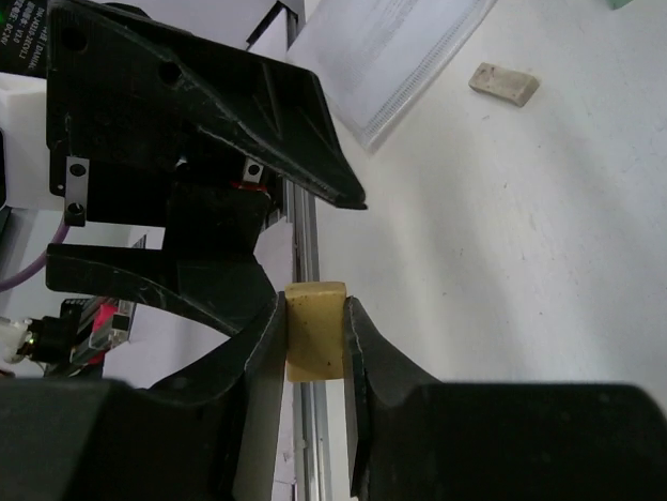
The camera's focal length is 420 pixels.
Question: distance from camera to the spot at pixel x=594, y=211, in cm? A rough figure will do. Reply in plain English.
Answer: The spot at pixel x=594, y=211 appears at a camera distance of 25 centimeters.

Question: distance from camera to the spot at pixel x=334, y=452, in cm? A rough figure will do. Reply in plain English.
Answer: The spot at pixel x=334, y=452 appears at a camera distance of 34 centimeters.

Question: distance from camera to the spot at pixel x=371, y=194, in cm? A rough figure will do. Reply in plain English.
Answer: The spot at pixel x=371, y=194 appears at a camera distance of 41 centimeters.

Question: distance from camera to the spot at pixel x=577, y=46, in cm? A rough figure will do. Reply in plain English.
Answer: The spot at pixel x=577, y=46 appears at a camera distance of 29 centimeters.

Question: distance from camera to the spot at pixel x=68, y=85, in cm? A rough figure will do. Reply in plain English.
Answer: The spot at pixel x=68, y=85 appears at a camera distance of 16 centimeters.

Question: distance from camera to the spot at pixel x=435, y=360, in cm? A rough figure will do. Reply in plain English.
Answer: The spot at pixel x=435, y=360 appears at a camera distance of 30 centimeters.

